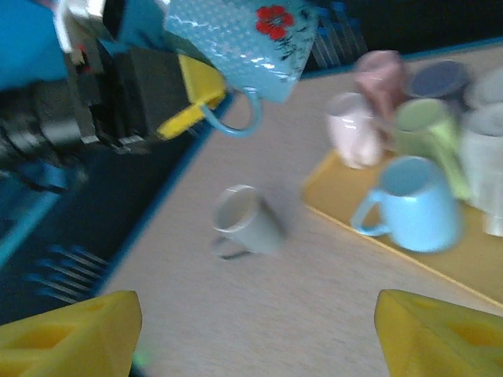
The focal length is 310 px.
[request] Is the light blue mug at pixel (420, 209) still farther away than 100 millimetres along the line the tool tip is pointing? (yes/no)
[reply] yes
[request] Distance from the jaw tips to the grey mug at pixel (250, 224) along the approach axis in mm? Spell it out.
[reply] two hundred ninety millimetres
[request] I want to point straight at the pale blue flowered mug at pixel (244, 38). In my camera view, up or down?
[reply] up
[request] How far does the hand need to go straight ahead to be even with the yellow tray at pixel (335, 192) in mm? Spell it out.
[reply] three hundred seventy-five millimetres
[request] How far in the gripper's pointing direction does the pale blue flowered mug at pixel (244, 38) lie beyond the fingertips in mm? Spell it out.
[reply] one hundred seventy-three millimetres
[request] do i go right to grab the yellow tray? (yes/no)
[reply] yes
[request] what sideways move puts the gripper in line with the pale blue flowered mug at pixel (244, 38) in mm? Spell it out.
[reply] left by eight millimetres
